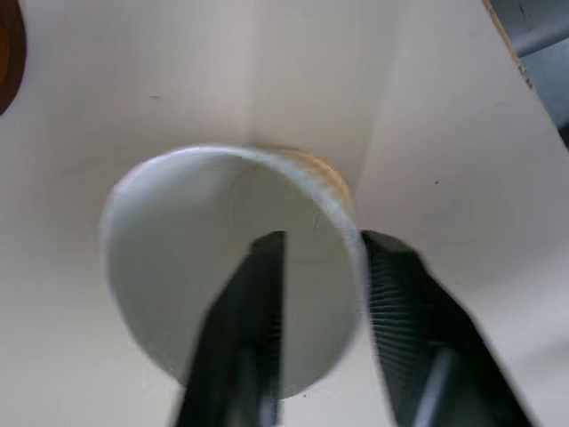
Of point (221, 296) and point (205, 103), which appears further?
point (205, 103)

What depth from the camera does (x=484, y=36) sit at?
0.160 meters

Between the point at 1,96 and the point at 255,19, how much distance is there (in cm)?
14.0

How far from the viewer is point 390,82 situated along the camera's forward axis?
17.0cm

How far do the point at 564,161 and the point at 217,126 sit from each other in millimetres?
178

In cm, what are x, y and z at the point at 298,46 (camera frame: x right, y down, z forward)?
(0.7, -8.3, 16.9)

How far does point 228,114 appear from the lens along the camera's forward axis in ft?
0.591

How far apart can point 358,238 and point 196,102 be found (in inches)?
4.97

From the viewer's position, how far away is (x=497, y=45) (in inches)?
6.34

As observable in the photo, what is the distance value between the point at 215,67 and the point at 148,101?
0.131ft

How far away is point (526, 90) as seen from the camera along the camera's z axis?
0.166 m

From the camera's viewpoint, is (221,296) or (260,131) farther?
(260,131)

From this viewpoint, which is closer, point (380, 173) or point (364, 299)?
point (364, 299)

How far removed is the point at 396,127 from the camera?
17.5 cm

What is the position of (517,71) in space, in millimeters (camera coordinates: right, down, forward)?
(112, -69, 164)

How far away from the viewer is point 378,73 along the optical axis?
169mm

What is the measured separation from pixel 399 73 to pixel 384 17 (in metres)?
0.026

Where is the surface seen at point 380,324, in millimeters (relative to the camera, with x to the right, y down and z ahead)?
(23, 26, 84)

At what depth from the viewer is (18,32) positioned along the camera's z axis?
0.571ft

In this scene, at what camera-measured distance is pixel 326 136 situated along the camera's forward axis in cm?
17.9

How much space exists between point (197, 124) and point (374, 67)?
0.093m
